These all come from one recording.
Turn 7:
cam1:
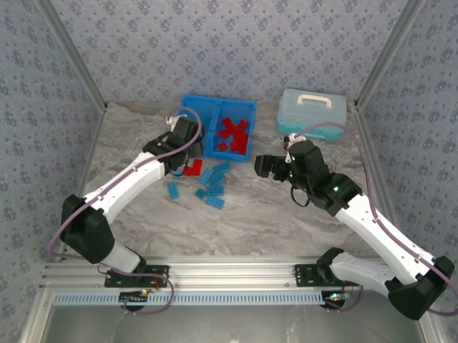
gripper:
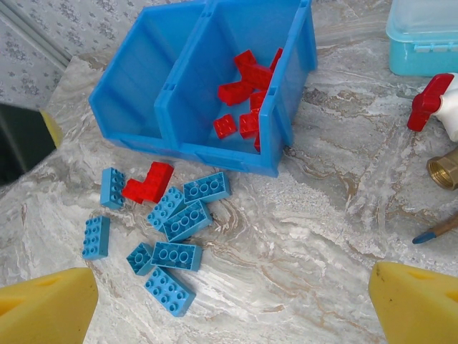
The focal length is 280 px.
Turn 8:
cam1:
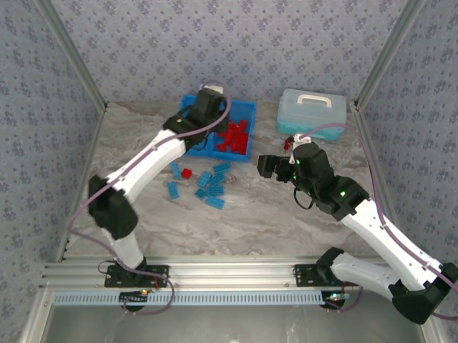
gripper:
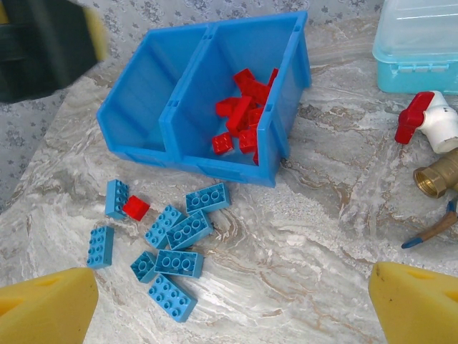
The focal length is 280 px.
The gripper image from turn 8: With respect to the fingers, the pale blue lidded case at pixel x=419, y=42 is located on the right.
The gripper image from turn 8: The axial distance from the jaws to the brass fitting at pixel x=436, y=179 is 199 mm.
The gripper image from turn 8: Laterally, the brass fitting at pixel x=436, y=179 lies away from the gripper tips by 225 mm right.
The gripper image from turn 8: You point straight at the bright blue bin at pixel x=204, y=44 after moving 40 mm left and 67 mm up.
